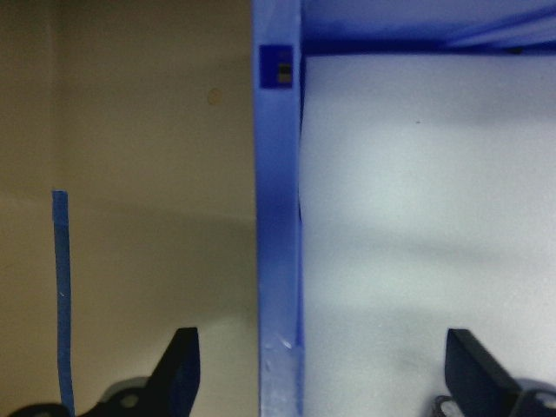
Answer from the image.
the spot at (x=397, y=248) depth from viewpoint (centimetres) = 24.5
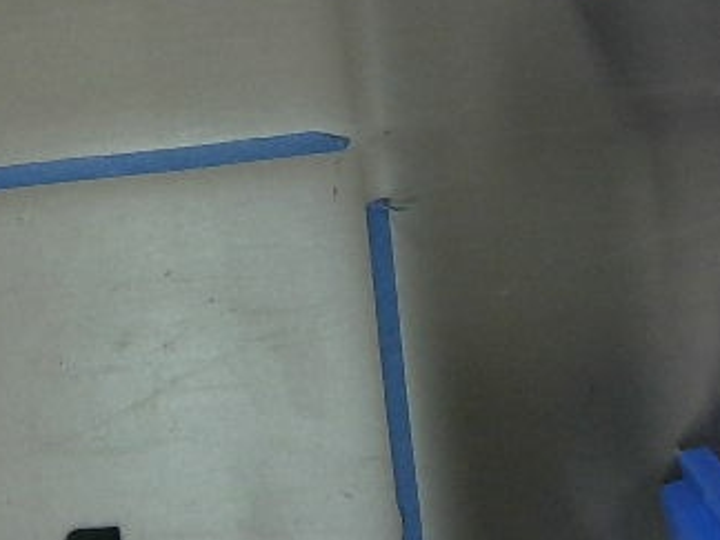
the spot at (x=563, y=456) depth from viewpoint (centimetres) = 45.7
